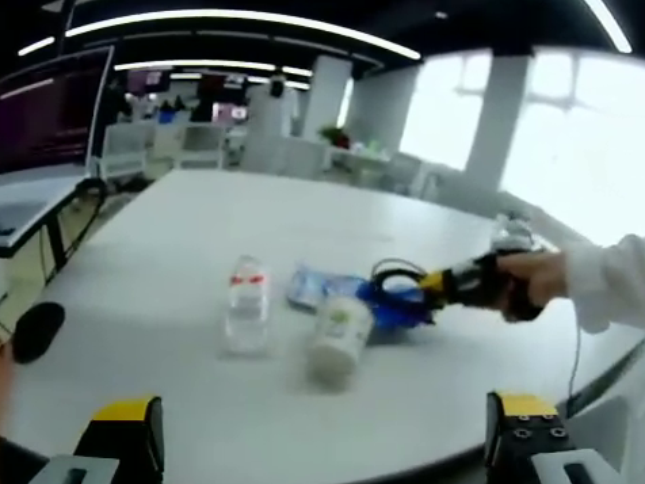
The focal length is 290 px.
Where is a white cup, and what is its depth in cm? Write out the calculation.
Position in the image: (344, 323)
Endpoints: (315, 331), (360, 349)
Size in pixels = √((360 - 315)² + (349 - 331)²) = 48 px
True size ≈ 5.5 cm
Depth = focal length · true size / size in pixels = 290 · 5.5 / 48 = 33.2 cm
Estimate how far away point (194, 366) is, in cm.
28.7
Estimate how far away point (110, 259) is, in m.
0.420
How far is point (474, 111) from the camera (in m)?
2.713
